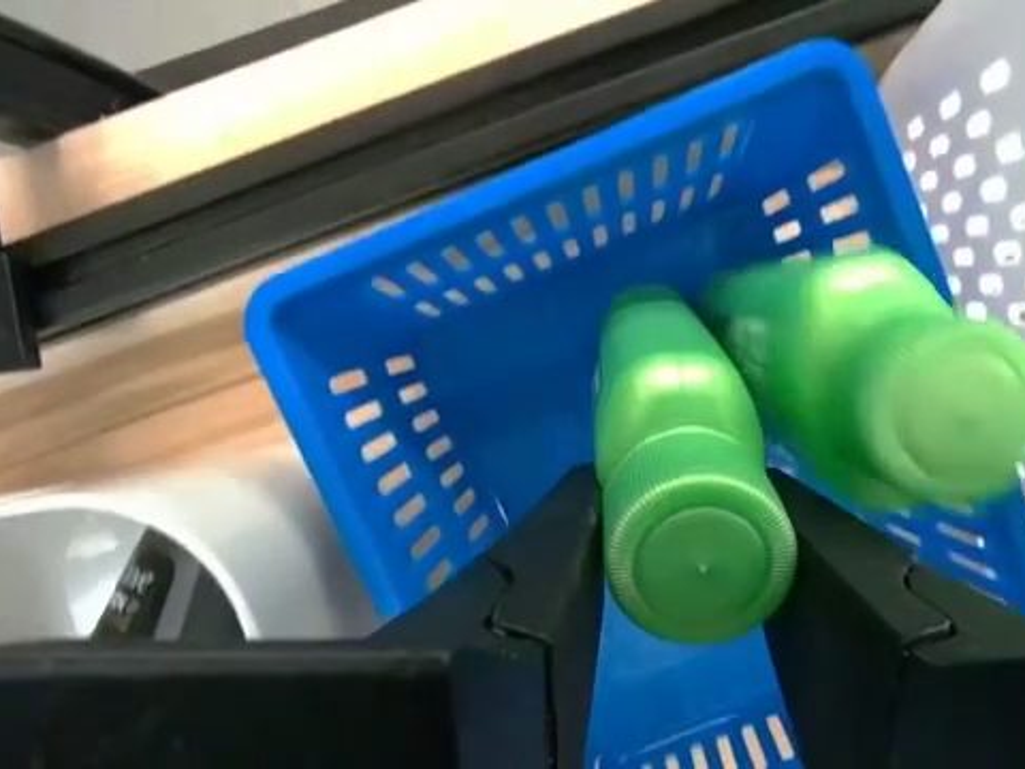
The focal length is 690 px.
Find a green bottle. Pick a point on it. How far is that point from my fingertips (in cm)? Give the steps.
Where the fingertips would meet: at (679, 511), depth ≈ 11.0 cm
Green bottle: at (902, 391), depth ≈ 7.7 cm
Ahead = object depth - fingertip depth = 7.7 - 11.0 = -3.3 cm
Right of the fingertips ≈ 2.2 cm
Down from the fingertips ≈ -1.9 cm
Distance = sqrt(ahead^2 + right^2 + down^2) = sqrt((-3.3)^2 + 2.2^2 + (-1.9)^2) = 4.4 cm
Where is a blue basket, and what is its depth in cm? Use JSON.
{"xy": [423, 334], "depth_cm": 16.7}
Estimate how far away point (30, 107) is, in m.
0.161
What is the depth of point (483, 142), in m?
0.154
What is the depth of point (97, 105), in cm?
17.9
